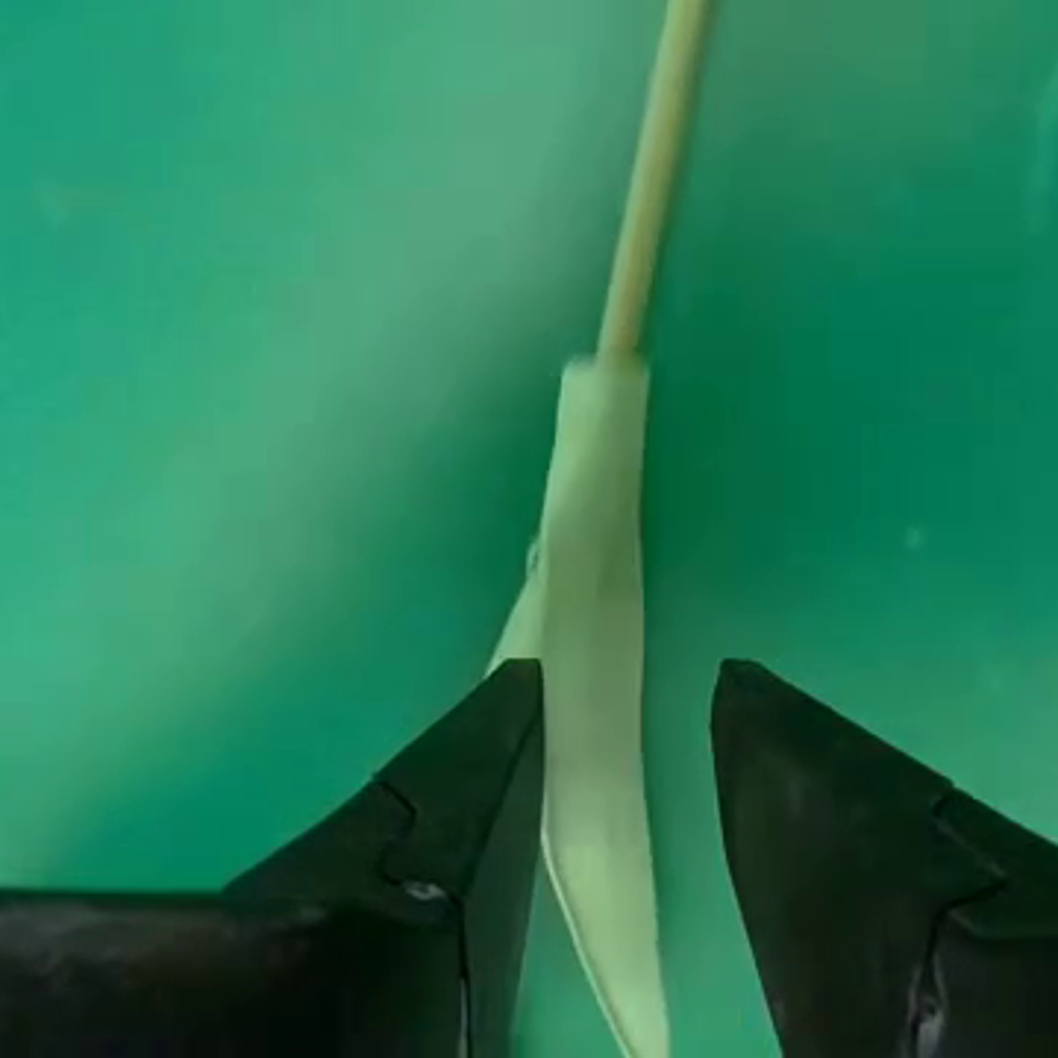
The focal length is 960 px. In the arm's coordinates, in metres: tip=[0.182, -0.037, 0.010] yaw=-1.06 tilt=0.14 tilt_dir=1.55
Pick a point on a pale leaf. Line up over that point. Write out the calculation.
Pale leaf: at (592, 677)
Going straight down, the gripper lands at: (605, 640)
Offset right in the picture ≈ -0.002 m
Offset up in the picture ≈ -0.006 m
Picture right, in the arm's axes = (cos(yaw), sin(yaw)) = (cos(-1.06), sin(-1.06)) = (0.489, -0.872)
Picture up, in the arm's axes = (-sin(yaw), cos(yaw)) = (0.872, 0.489)
Move = offset right × picture right + offset up × picture up = -0.002 × (0.489, -0.872) + (-0.006) × (0.872, 0.489) = (-0.006, -0.001) m
Goal = tip + move = (0.182, -0.037) + (-0.006, -0.001) = (0.176, -0.038) m
Distance to move = √((-0.006)² + (-0.001)²) = 0.006 m
Lined up to begin with (within 0.02 m)? 0.006 < 0.02, so yes
